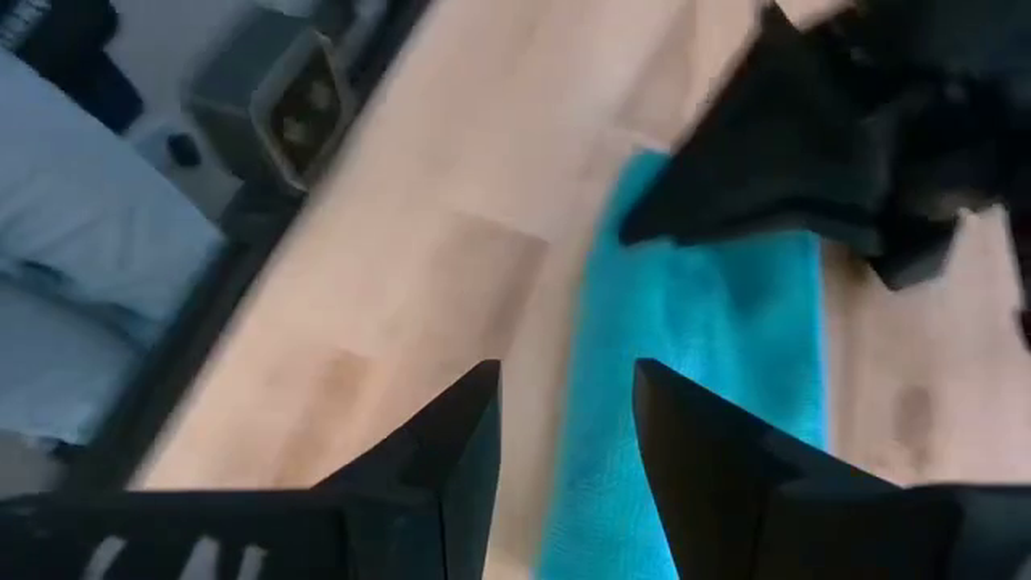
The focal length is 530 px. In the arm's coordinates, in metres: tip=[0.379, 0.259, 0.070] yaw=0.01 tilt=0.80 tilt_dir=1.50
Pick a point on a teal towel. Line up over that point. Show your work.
Teal towel: pixel (711, 306)
Spot straight below the gripper: (532, 441)
Gap right in the picture ≈ 0.068 m
Gap up in the picture ≈ 0.050 m
Picture right, in the arm's axes = (cos(yaw), sin(yaw)) = (cos(0.01), sin(0.01)) = (1.000, 0.010)
Picture up, in the arm's axes = (-sin(yaw), cos(yaw)) = (-0.010, 1.000)
Move = gap right · picture right + gap up · picture up = 0.068 · (1.000, 0.010) + 0.050 · (-0.010, 1.000) = (0.068, 0.051) m
New position = tip + move = (0.379, 0.259) + (0.068, 0.051) = (0.447, 0.310) m
Distance to move = √(0.068² + 0.051²) = 0.085 m
Already lined up (within 0.02 m)? 0.085 ≥ 0.02, so no
